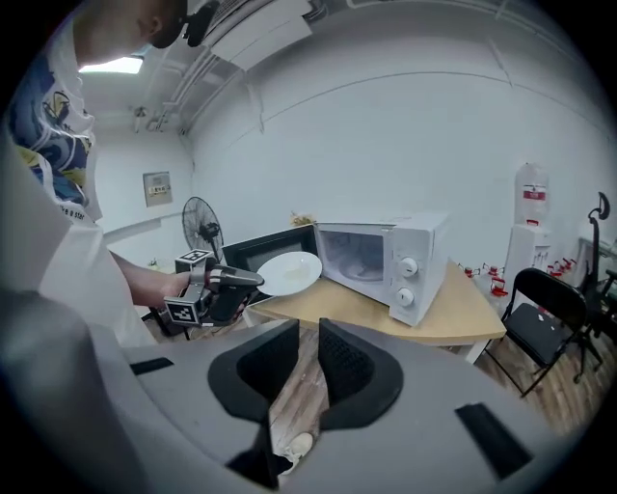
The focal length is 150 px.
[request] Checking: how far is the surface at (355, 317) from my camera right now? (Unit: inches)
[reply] I'd estimate 15.2 in.
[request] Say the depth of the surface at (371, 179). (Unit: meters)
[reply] Close to 0.985 m.
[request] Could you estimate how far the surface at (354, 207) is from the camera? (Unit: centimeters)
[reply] 110.8 cm or so.
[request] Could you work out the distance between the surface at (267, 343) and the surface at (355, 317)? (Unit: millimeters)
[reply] Best guess: 383 mm.
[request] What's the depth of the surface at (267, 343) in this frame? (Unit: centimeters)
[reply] Roughly 7.1 cm.
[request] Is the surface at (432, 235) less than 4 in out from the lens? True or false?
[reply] False.
